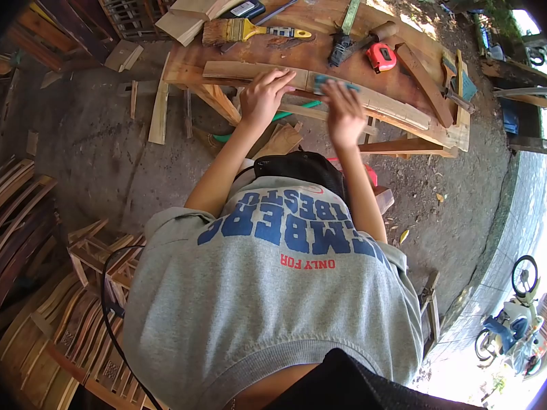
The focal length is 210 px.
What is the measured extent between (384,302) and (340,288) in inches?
2.53

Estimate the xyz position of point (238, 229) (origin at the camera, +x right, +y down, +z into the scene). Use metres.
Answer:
(-0.035, 0.025, 0.204)

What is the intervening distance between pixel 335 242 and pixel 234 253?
11.9 cm

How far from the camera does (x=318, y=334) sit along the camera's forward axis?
0.16 m

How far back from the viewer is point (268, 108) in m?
0.34

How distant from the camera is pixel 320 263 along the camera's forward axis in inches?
8.40

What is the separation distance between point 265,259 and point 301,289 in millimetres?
46

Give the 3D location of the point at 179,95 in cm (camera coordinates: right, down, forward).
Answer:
(-58.0, -68.1, 107.8)

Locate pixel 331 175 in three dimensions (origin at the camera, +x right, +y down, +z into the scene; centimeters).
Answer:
(12.0, -6.1, 41.6)

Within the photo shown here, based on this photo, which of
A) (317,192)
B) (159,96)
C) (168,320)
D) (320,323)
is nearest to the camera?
(168,320)

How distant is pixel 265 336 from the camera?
0.484ft

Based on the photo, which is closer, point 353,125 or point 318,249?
point 318,249

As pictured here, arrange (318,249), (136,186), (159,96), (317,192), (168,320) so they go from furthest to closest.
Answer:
1. (136,186)
2. (159,96)
3. (317,192)
4. (318,249)
5. (168,320)

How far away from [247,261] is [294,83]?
0.34 meters

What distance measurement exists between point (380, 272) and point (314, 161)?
26.3 centimetres

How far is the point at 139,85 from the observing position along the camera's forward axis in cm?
103.0

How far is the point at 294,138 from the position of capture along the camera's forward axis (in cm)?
121.3

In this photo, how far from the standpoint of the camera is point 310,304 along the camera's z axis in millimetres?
178

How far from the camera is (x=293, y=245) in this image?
0.738ft

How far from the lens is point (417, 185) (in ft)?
4.19

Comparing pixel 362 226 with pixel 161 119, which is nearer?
pixel 362 226

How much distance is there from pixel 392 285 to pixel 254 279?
174 mm

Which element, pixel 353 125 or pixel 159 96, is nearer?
pixel 353 125
